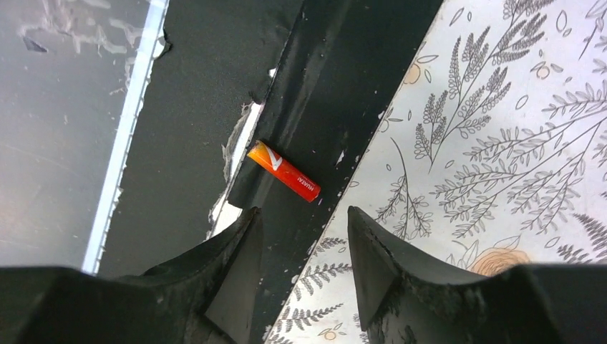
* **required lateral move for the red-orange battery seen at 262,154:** Left.
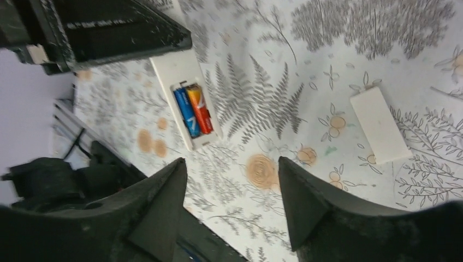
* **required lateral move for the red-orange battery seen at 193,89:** Left.
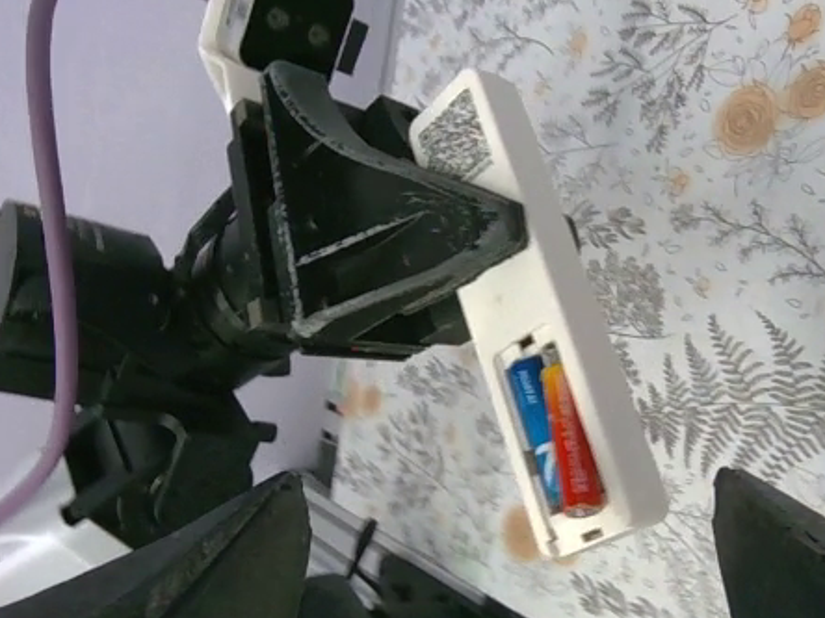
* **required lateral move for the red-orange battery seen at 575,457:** Right.
